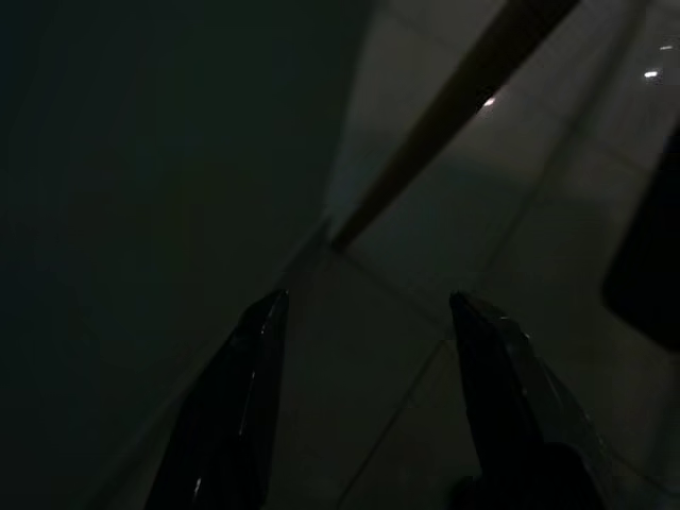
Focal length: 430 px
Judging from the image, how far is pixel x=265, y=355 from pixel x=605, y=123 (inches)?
43.9 inches.

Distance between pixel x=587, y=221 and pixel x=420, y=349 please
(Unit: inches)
18.1 inches.

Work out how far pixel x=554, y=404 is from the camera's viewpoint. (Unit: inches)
2.8 inches.

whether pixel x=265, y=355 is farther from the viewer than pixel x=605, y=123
No.

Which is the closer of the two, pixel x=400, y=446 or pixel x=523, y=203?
Pixel x=400, y=446.

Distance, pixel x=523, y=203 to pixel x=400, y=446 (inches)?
20.7 inches.

